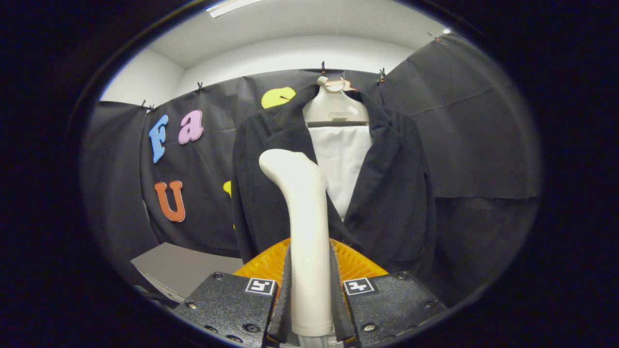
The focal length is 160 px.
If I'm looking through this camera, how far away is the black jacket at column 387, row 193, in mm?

approx. 242 millimetres

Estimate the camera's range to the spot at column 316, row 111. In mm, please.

approx. 266 millimetres

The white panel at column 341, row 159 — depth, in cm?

approx. 25.0 centimetres

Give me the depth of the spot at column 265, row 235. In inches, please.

approx. 8.7 inches

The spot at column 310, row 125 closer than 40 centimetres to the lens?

yes

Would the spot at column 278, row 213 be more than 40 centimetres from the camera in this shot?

no

